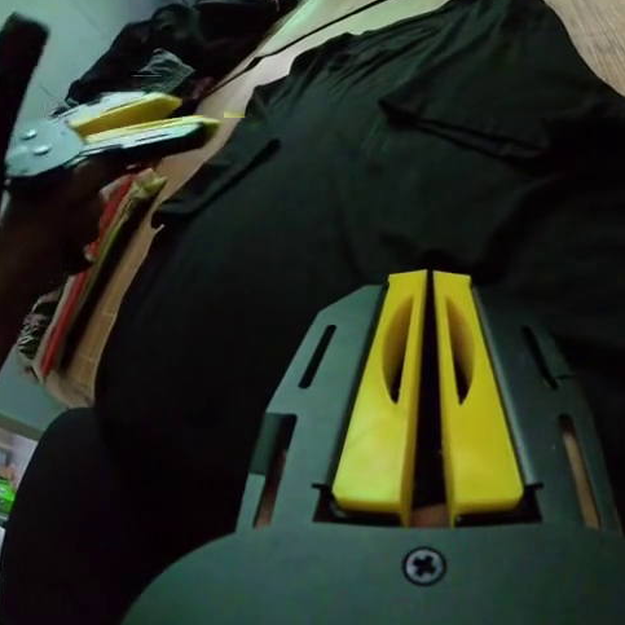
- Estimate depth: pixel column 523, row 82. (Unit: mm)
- Looks like 204 mm.
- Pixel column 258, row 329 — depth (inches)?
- Roughly 10.2 in from the viewpoint.
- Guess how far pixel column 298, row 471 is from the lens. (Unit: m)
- Close to 0.068 m.
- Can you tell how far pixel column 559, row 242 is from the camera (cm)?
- Its depth is about 14.0 cm.
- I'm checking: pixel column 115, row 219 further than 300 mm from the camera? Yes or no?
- Yes.
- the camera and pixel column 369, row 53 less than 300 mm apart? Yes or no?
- No.
